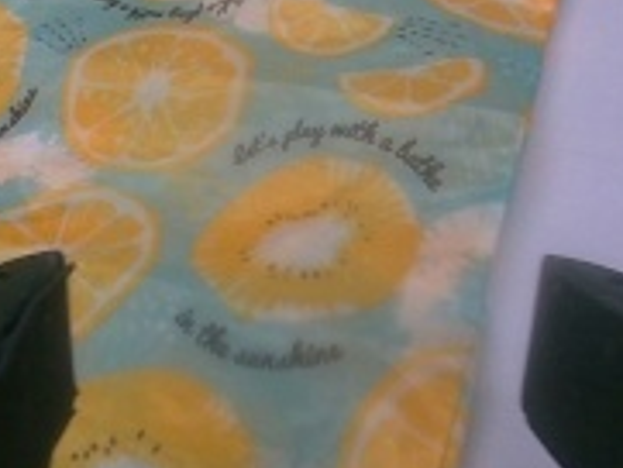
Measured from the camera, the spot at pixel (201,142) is 18.2 cm away.
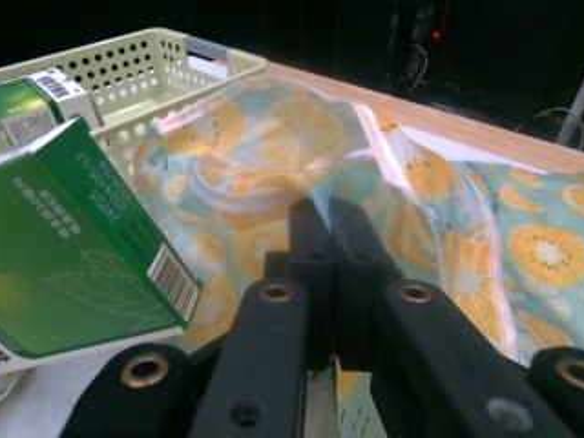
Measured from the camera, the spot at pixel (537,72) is 150.9 cm away.
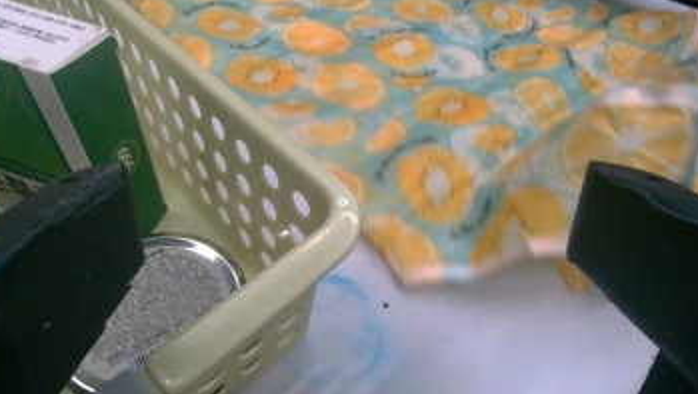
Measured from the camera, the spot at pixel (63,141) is 14.2 cm away.
